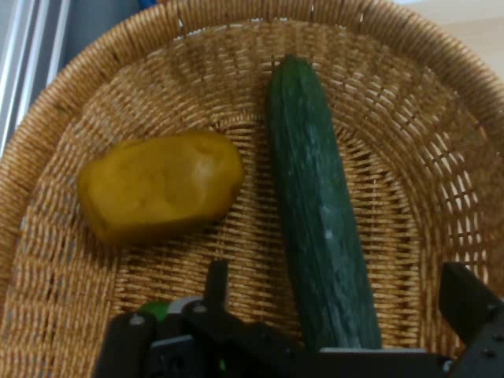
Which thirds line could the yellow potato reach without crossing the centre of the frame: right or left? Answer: left
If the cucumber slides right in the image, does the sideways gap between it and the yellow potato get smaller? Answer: no
